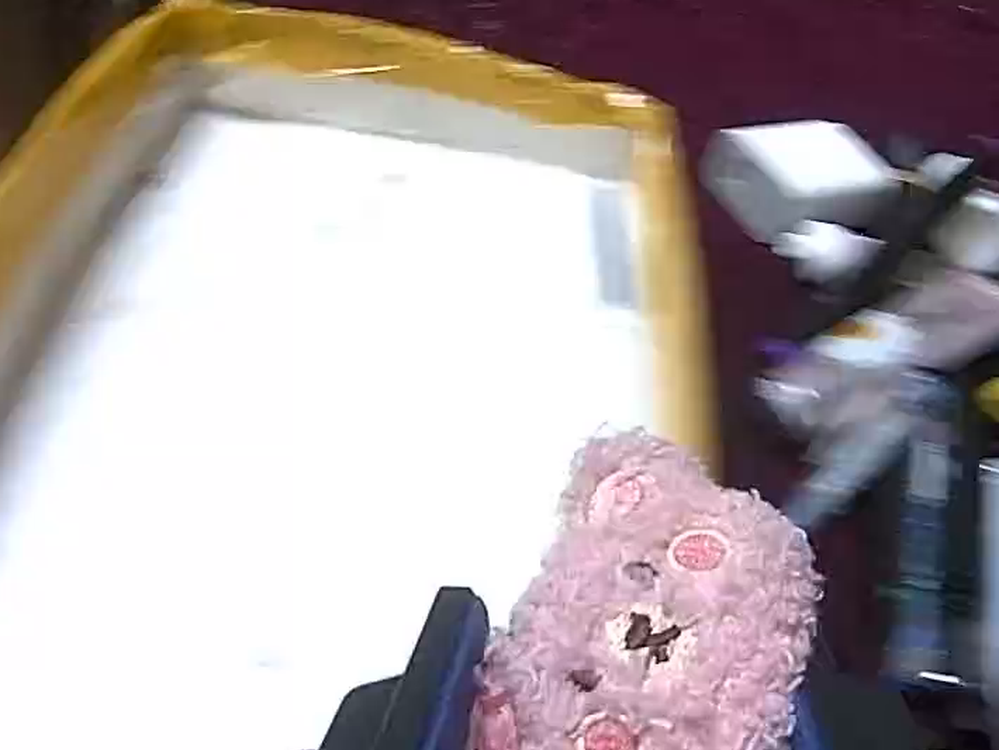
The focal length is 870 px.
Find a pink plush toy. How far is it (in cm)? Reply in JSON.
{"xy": [633, 705], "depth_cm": 10.2}
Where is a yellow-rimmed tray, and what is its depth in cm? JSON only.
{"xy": [266, 355], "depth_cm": 22.7}
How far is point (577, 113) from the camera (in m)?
0.297
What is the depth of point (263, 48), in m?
0.269
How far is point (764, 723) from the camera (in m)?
0.099
